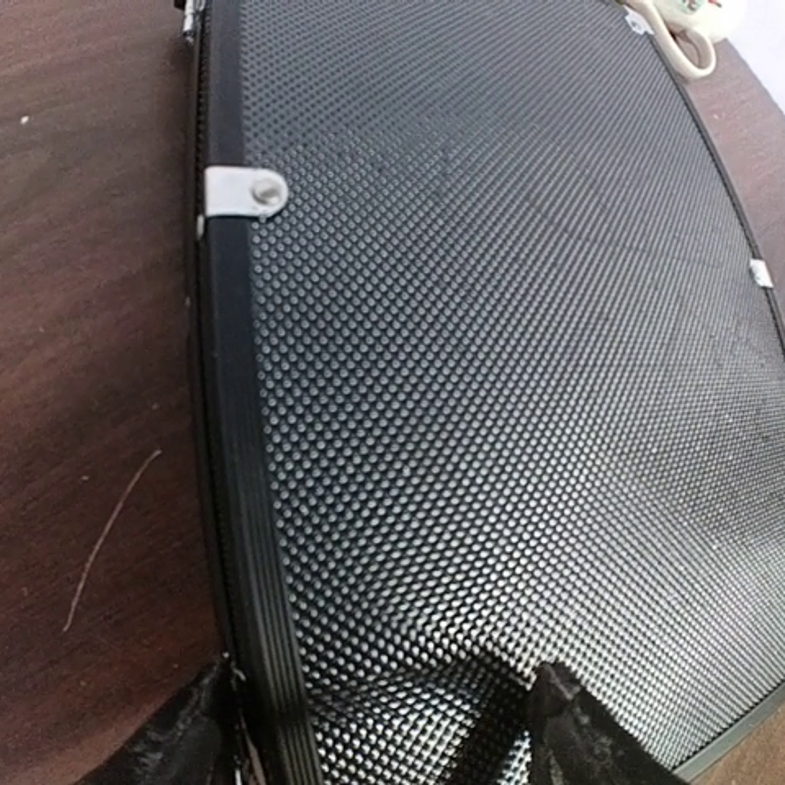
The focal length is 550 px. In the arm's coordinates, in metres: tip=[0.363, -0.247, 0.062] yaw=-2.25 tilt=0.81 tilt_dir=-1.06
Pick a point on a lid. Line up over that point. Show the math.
Lid: at (493, 362)
Spot straight below the gripper: (311, 656)
Error right in the picture ≈ 0.022 m
Error up in the picture ≈ 0.067 m
Picture right, in the arm's axes = (cos(yaw), sin(yaw)) = (cos(-2.25), sin(-2.25)) = (-0.628, -0.778)
Picture up, in the arm's axes = (-sin(yaw), cos(yaw)) = (0.778, -0.628)
Move = error right × picture right + error up × picture up = 0.022 × (-0.628, -0.778) + 0.067 × (0.778, -0.628) = (0.038, -0.059) m
Target = tip + move = (0.363, -0.247) + (0.038, -0.059) = (0.401, -0.306) m
Distance to move = √(0.038² + (-0.059)²) = 0.070 m
Lined up to begin with (within 0.02 m)? 0.070 ≥ 0.02, so no
